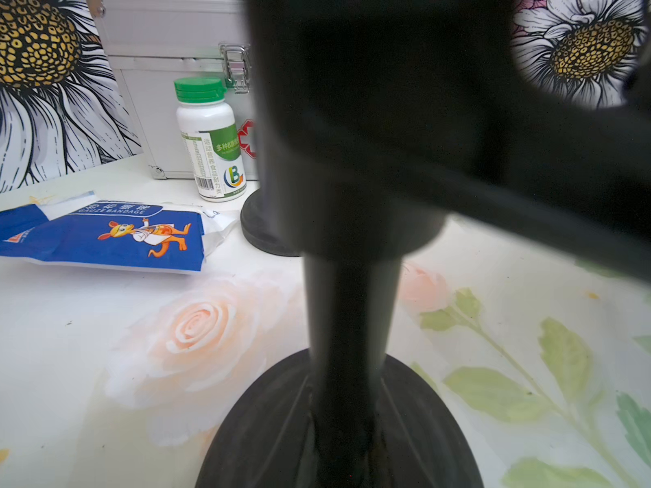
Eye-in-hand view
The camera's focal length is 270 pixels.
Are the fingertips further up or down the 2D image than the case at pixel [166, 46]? down
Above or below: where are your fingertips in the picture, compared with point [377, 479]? above
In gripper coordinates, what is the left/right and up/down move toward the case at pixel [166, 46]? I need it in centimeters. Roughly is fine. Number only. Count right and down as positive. (-17, -12)
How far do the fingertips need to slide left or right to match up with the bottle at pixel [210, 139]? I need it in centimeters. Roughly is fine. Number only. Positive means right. -13
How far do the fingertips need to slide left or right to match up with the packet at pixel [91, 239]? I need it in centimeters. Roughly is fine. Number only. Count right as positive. -18
